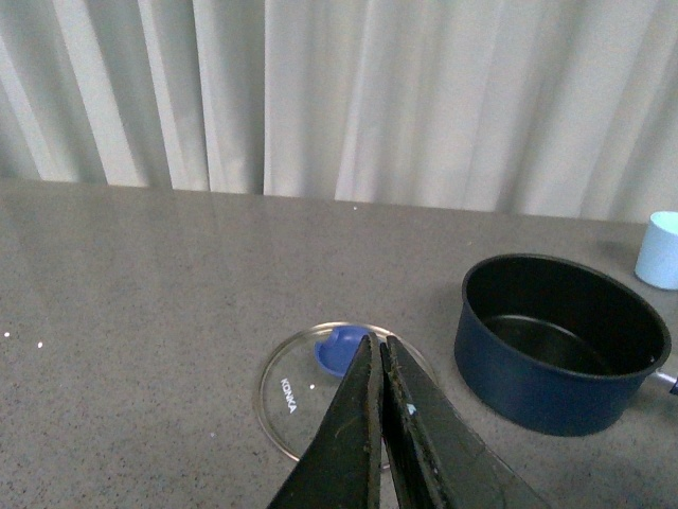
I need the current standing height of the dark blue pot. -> It stands 3.2 inches high.
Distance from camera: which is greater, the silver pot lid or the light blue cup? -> The light blue cup, I'd say.
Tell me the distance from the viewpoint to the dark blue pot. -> Maybe 17.7 inches.
